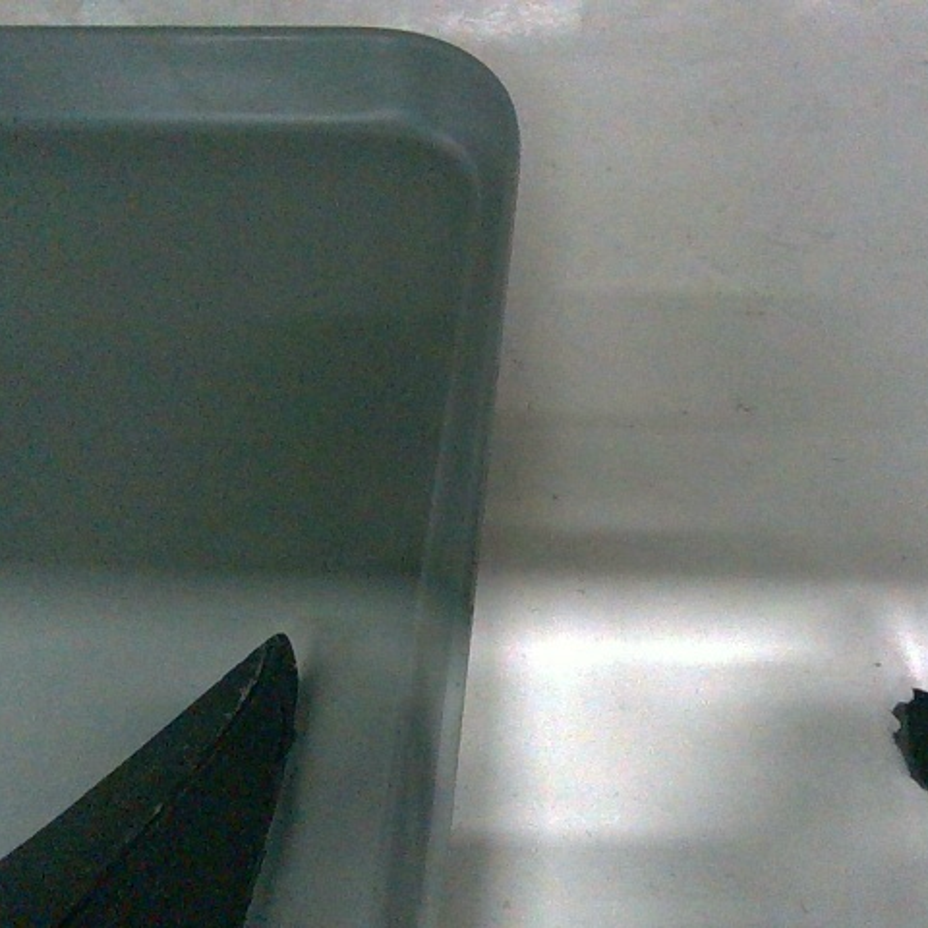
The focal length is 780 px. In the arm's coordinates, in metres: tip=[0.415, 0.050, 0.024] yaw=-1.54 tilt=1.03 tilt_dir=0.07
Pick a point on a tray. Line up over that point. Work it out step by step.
Tray: pixel (207, 256)
Where the gripper would land: (602, 661)
Error right in the picture ≈ -0.071 m
Error up in the picture ≈ 0.074 m
Picture right, in the arm's axes = (cos(yaw), sin(yaw)) = (cos(-1.54), sin(-1.54)) = (0.031, -1.000)
Picture up, in the arm's axes = (-sin(yaw), cos(yaw)) = (1.000, 0.031)
Move = error right × picture right + error up × picture up = -0.071 × (0.031, -1.000) + 0.074 × (1.000, 0.031) = (0.072, 0.073) m
Target = tip + move = (0.415, 0.050) + (0.072, 0.073) = (0.487, 0.123) m
Distance to move = √(0.072² + 0.073²) = 0.103 m
Already lined up (within 0.02 m)? 0.103 ≥ 0.02, so no
